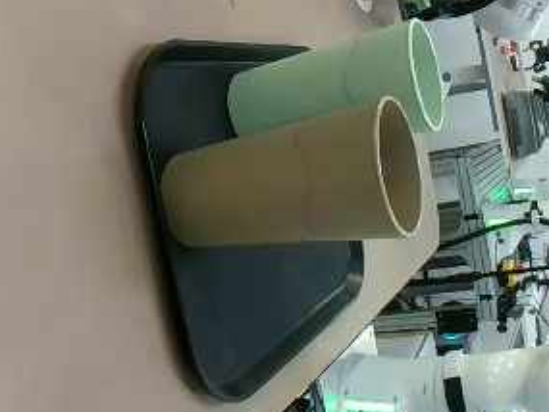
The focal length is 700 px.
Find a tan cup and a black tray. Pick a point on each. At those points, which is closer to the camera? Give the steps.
Tan cup: at (332, 178), depth ≈ 39.5 cm
Black tray: at (251, 305), depth ≈ 54.8 cm
Comparison: 39.5 < 54.8
Closer: tan cup
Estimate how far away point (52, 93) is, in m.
0.380
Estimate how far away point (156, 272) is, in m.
0.450
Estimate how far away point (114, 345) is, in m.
0.400
